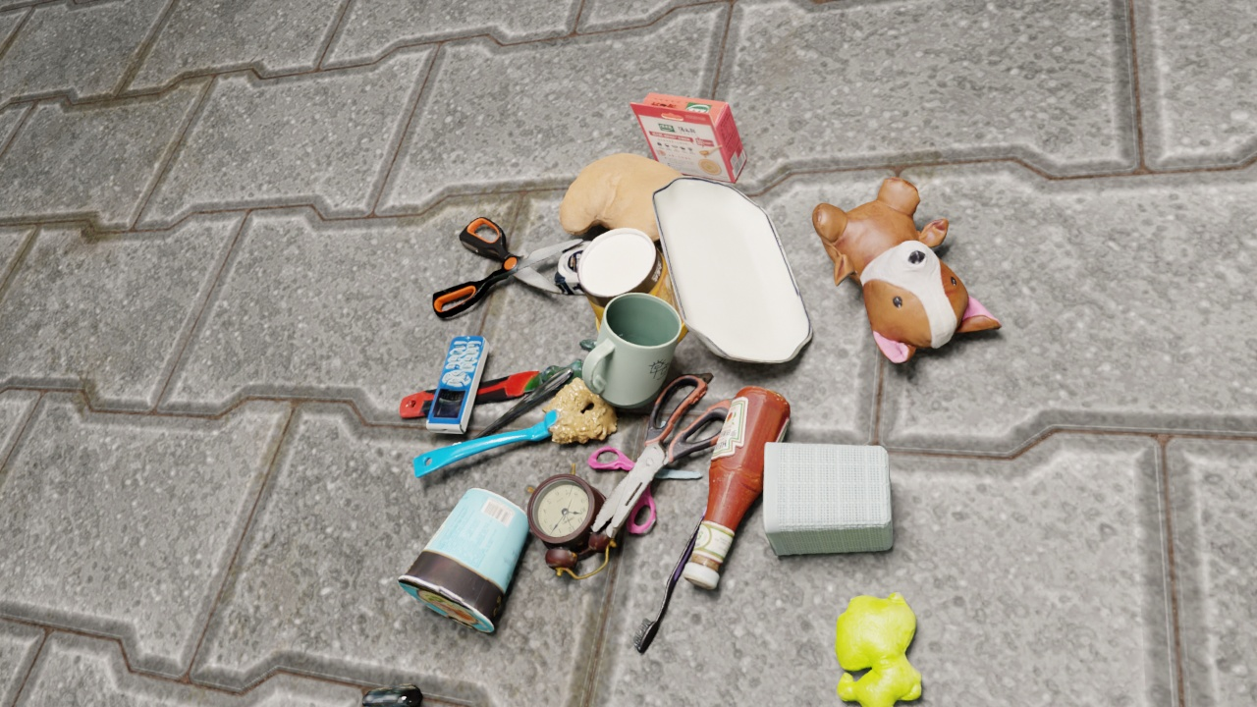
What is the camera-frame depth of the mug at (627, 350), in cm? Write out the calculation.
Opposite edges: (655, 296), (610, 404)
True size across the line of sight: about 12.5 cm
Apparent size = sqrt((655 - 610)^2 + (404 - 296)^2) = 117 px
Focal length: about 900 px
Depth = focal length * true size / apparent size = 900 * 12.5 / 117 = 96.2 cm
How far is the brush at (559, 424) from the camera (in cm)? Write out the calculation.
Opposite edges: (413, 459), (617, 418)
True size across the line of sight: about 23.6 cm
Apparent size = sqrt((617 - 413)^2 + (459 - 418)^2) = 208 px
Depth = focal length * true size / apparent size = 900 * 23.6 / 208 = 102.1 cm
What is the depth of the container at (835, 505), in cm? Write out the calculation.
Opposite edges: (762, 499), (890, 499)
True size across the line of sight: about 12.0 cm
Apparent size = 890 - 762 = 128 px
Depth = focal length * true size / apparent size = 900 * 12.0 / 128 = 84.4 cm
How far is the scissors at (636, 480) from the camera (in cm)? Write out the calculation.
Opposite edges: (663, 437), (595, 533)
True size across the line of sight: about 12.6 cm
Apparent size = sqrt((663 - 595)^2 + (533 - 437)^2) = 118 px
Depth = focal length * true size / apparent size = 900 * 12.6 / 118 = 96.1 cm
